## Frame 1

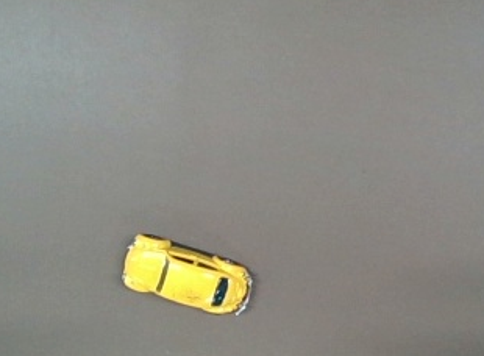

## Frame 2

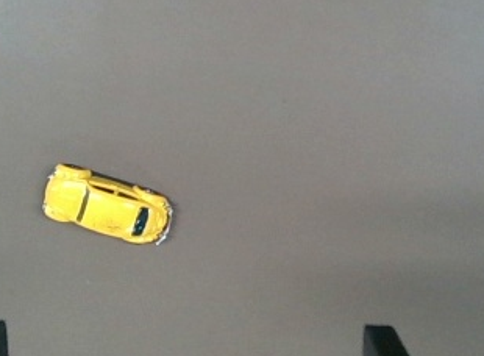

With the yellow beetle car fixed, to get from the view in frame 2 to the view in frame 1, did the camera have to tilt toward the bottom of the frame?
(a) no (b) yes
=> a
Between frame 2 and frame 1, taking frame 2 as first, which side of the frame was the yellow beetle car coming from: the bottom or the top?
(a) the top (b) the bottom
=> a
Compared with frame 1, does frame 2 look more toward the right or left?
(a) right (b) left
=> a
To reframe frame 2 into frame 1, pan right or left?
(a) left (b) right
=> a
